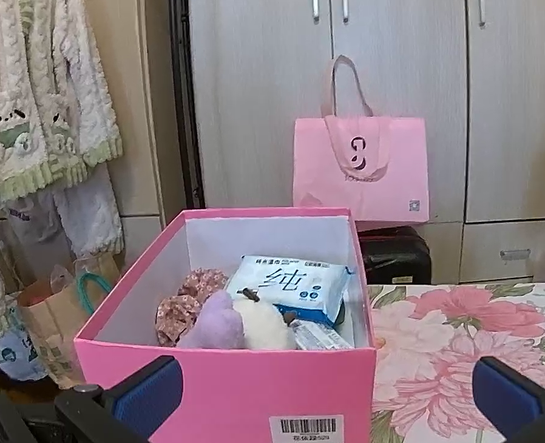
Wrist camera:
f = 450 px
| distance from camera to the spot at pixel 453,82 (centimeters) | 105 |
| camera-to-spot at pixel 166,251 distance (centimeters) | 48 |
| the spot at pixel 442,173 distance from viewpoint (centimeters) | 113 |
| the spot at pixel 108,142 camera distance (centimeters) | 113 |
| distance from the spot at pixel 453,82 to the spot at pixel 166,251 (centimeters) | 90 |
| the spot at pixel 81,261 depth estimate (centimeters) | 113 |
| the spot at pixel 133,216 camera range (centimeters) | 134 |
